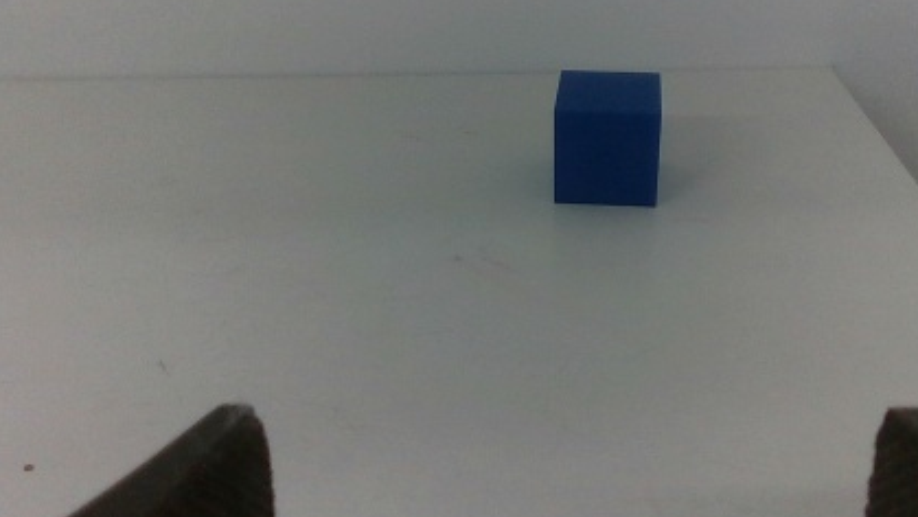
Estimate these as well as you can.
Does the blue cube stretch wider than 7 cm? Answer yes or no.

No

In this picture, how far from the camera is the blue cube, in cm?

46.7 cm

